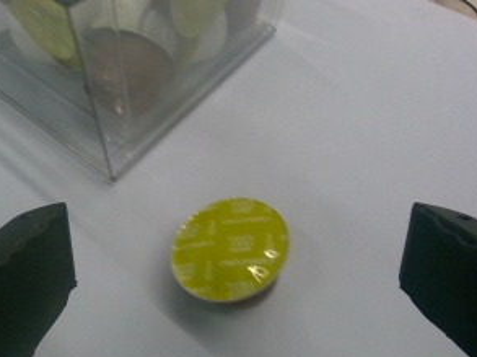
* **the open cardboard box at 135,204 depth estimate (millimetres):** Open cardboard box not found.
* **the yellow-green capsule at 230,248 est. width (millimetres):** 52
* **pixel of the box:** 105,74
